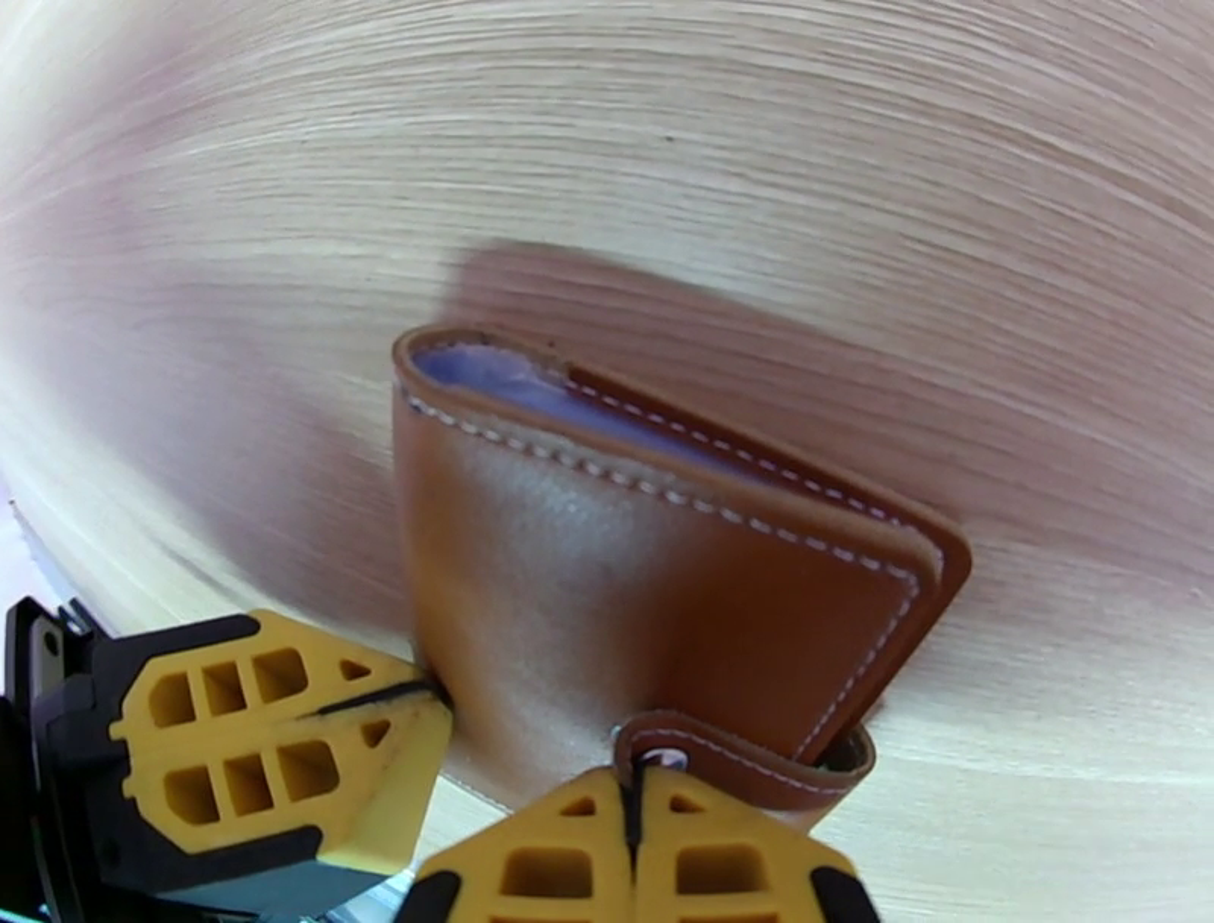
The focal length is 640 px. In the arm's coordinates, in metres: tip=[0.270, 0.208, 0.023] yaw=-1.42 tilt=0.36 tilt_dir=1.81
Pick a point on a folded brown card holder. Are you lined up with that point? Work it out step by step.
Folded brown card holder: at (638, 600)
Where the gripper would land: (683, 698)
Gap right in the picture: about -0.003 m
Gap up in the picture: about 0.037 m
Picture right, in the arm's axes = (cos(yaw), sin(yaw)) = (cos(-1.42), sin(-1.42)) = (0.150, -0.989)
Picture up, in the arm's axes = (-sin(yaw), cos(yaw)) = (0.989, 0.150)
Move = gap right * picture right + gap up * picture up = -0.003 * (0.150, -0.989) + 0.037 * (0.989, 0.150) = (0.036, 0.009) m
New position = tip + move = (0.270, 0.208) + (0.036, 0.009) = (0.306, 0.217) m
Length of the move = sqrt(0.036^2 + 0.009^2) = 0.037 m
Lined up (within 0.02 m)? 0.037 >= 0.02, so no
